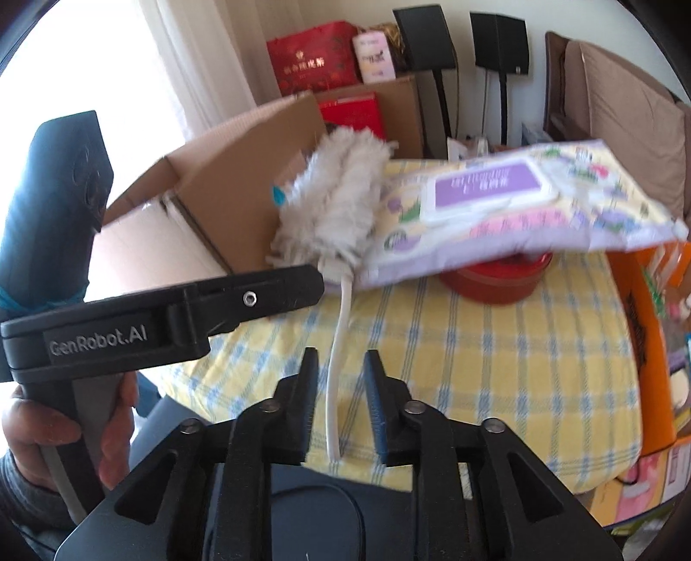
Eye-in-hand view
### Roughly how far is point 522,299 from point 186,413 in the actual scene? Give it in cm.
about 32.5 cm

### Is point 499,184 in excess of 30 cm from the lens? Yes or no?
no

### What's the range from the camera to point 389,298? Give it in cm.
about 22.5 cm

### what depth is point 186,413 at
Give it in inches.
about 8.1 in

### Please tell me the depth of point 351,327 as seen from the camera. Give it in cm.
about 21.6 cm

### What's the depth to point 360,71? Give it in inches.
about 22.6 in

